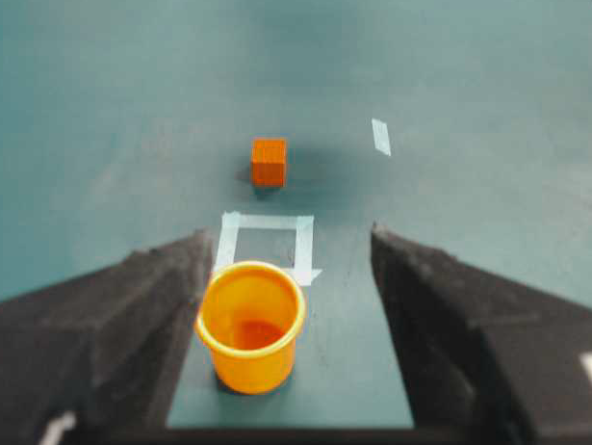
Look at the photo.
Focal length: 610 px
Which one's nearer, the cup at pixel 252,327 or the spot at 190,198?
[1] the spot at 190,198
[2] the cup at pixel 252,327
-> [2]
Tell me how much more distant the spot at 32,90 is than the spot at 321,272.
[1] 23.6 cm
[2] 14.7 cm
-> [2]
Check which of the spot at 23,223 and the spot at 326,119 is farther from the camera.
[1] the spot at 326,119
[2] the spot at 23,223
-> [1]
Can you estimate how far the cup at pixel 252,327 is from the spot at 94,66?
[1] 34.8 cm
[2] 58.9 cm
-> [1]
Which is the closer of the two, the spot at 355,241 or the spot at 94,66?
[1] the spot at 94,66
[2] the spot at 355,241
-> [2]
